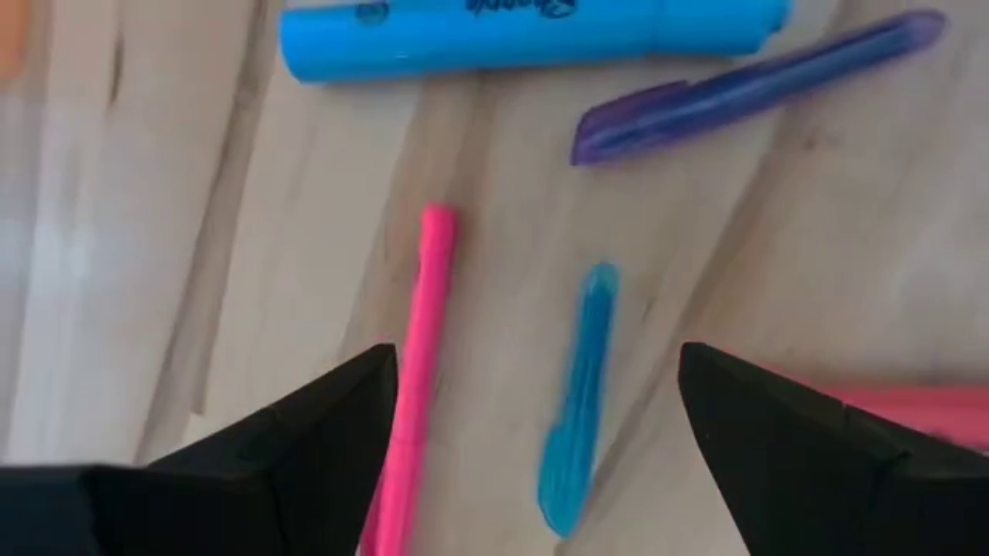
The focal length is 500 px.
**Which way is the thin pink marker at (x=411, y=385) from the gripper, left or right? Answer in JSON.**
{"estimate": "left"}

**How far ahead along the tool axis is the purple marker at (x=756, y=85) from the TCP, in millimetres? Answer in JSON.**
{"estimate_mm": 38}

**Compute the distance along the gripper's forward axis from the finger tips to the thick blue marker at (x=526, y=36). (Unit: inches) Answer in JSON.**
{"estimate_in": 1.4}

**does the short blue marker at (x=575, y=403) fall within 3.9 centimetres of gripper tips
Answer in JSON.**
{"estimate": false}

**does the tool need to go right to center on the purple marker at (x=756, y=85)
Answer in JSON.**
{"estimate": true}

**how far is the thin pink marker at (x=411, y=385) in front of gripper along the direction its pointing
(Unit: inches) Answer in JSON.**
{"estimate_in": 1.5}

